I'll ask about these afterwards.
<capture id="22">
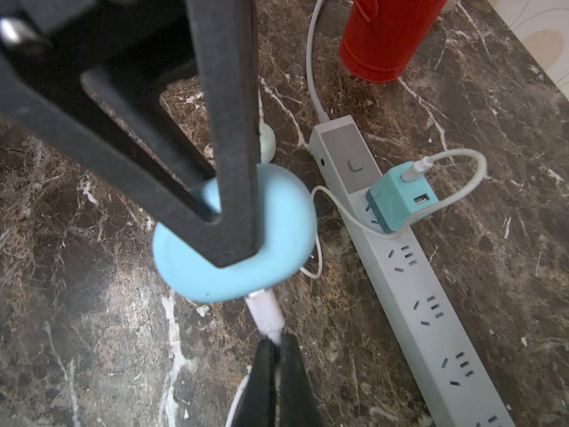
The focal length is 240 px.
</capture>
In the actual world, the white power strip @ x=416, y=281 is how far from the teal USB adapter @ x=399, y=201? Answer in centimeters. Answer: Approx. 7 centimetres
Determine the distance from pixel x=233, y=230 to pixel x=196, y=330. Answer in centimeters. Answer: Approx. 17 centimetres
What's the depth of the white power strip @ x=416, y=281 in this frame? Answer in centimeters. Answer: Approx. 21 centimetres
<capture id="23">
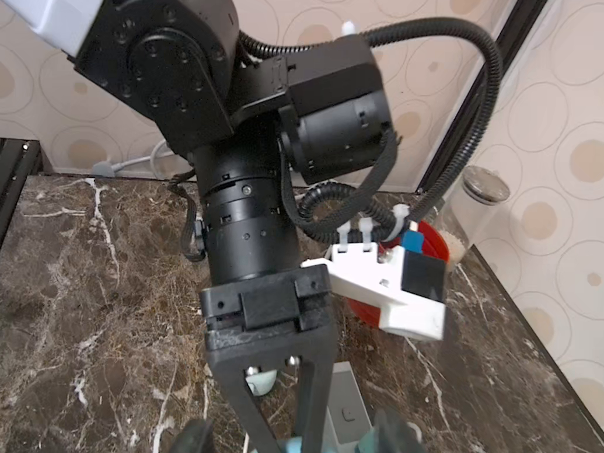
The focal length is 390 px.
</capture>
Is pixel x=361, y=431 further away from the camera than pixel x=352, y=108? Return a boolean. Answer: True
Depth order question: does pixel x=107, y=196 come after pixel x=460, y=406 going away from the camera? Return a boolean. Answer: True
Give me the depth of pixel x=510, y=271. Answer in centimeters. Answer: Approx. 69 centimetres
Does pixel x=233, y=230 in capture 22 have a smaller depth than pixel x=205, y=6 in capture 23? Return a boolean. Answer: True
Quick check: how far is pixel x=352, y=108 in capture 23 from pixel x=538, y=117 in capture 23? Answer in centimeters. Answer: Approx. 56 centimetres
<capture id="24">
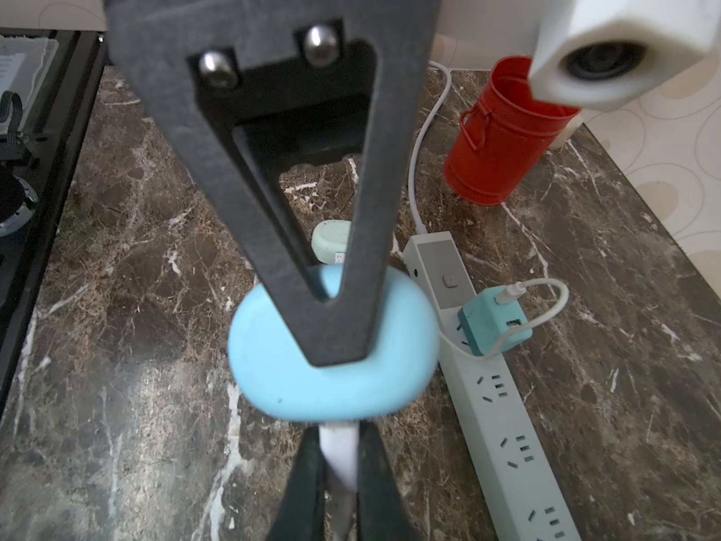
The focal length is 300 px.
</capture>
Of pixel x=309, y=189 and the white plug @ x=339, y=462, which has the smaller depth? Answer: The white plug @ x=339, y=462
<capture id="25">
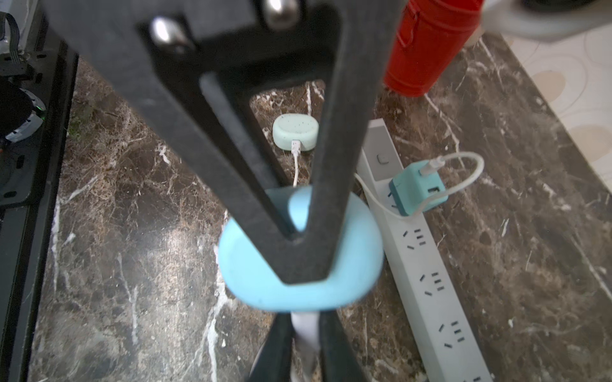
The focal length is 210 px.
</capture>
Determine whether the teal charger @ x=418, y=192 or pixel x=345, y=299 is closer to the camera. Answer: Pixel x=345, y=299
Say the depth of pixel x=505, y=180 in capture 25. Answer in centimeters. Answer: Approx. 30 centimetres
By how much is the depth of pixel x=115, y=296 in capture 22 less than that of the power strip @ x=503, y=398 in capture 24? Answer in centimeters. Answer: 4 centimetres
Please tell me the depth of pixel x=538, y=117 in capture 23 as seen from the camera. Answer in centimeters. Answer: Approx. 64 centimetres
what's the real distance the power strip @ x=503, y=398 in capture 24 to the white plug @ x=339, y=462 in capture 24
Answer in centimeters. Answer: Approx. 21 centimetres
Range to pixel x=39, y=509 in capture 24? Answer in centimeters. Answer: Approx. 19 centimetres
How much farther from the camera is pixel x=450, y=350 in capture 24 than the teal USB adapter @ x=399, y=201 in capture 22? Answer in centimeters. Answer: 8 centimetres
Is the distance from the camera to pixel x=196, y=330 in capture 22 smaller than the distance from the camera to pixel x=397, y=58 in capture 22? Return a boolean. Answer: True
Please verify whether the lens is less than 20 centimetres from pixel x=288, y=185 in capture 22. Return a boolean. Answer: True
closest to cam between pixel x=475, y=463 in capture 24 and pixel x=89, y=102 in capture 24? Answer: Pixel x=475, y=463 in capture 24
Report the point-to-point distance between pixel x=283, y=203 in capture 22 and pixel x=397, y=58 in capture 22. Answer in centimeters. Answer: Approx. 29 centimetres
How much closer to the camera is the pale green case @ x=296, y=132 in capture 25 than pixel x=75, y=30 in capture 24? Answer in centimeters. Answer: 15 centimetres
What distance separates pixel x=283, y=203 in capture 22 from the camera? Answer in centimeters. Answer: Approx. 8 centimetres
